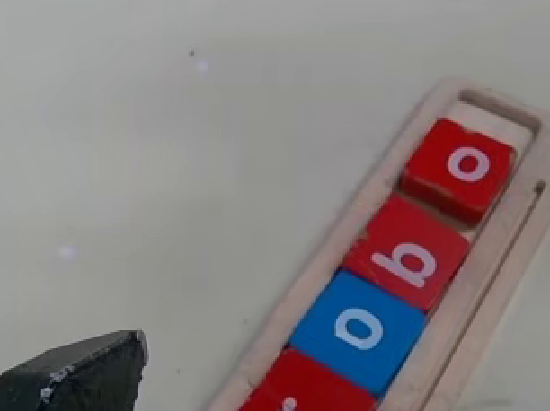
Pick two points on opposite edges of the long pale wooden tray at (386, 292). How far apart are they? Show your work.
Physical size ≈ 5.8 cm
Opposite edges: (317, 252), (484, 348)
Size in the image = sqrt((484 - 317)^2 + (348 - 252)^2) = 193 px
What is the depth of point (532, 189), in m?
0.237
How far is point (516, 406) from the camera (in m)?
0.201
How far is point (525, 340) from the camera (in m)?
0.212
